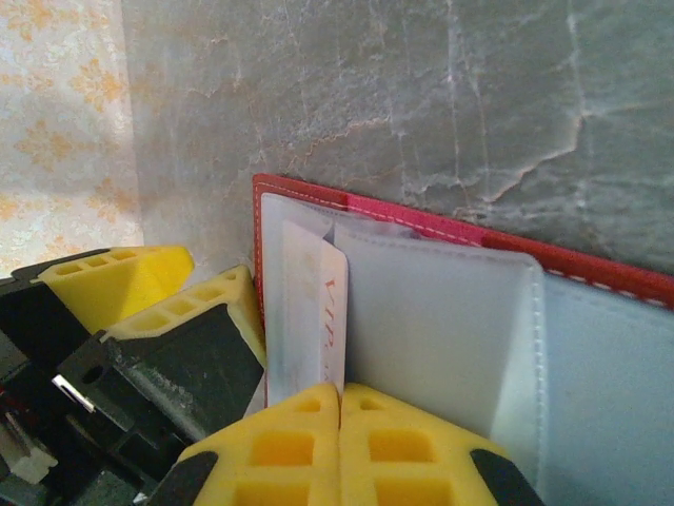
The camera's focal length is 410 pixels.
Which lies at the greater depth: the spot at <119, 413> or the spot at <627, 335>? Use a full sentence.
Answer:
Out of the spot at <119, 413> and the spot at <627, 335>, the one further from the camera is the spot at <119, 413>.
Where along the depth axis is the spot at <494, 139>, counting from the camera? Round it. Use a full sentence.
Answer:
Along the camera's viewing axis, the spot at <494, 139> is 0.07 meters out.
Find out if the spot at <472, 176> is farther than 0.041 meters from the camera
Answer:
yes
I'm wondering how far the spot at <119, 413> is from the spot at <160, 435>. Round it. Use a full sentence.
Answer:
The vector from the spot at <160, 435> to the spot at <119, 413> has a length of 0.02 meters.
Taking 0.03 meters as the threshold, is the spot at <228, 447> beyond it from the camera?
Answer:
yes
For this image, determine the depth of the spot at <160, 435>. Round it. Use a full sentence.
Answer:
From the viewpoint of this photo, the spot at <160, 435> is 0.13 meters away.
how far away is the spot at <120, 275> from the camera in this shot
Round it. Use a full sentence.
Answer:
Looking through the camera, the spot at <120, 275> is about 0.19 meters away.
